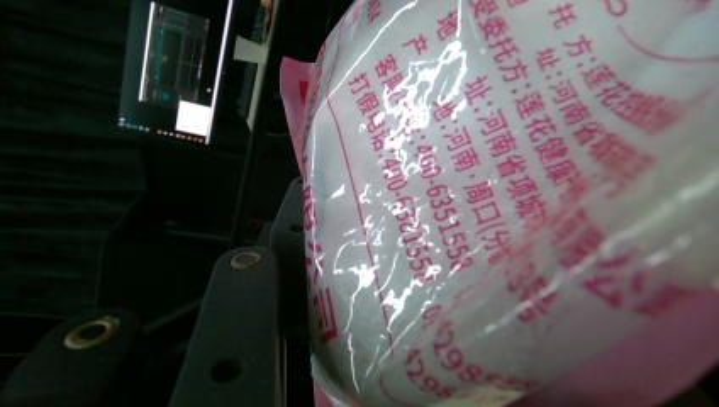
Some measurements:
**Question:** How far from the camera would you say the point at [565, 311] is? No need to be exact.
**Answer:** 2 inches

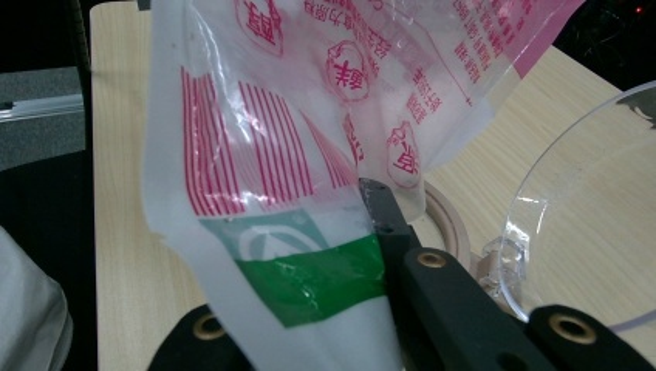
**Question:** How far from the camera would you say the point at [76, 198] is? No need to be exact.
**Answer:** 14 inches

